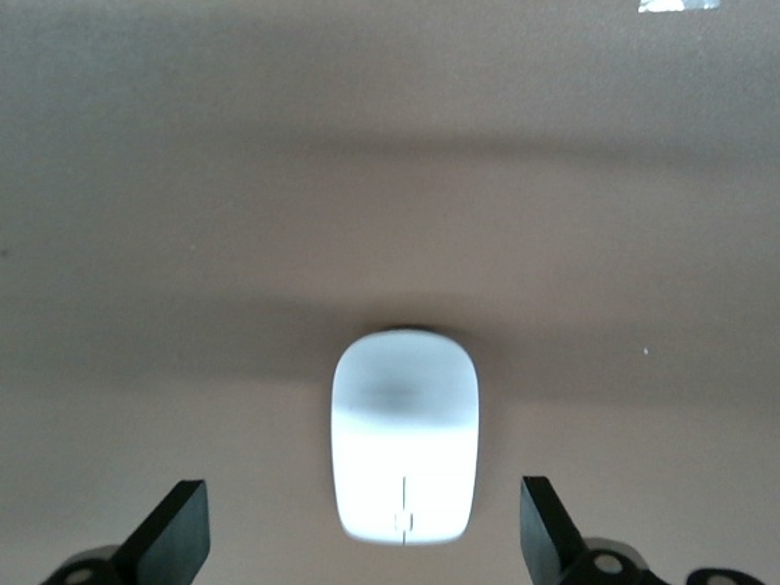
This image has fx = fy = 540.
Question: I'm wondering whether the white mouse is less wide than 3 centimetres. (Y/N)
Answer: N

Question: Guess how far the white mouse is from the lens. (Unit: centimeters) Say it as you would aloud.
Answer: twenty-one centimetres

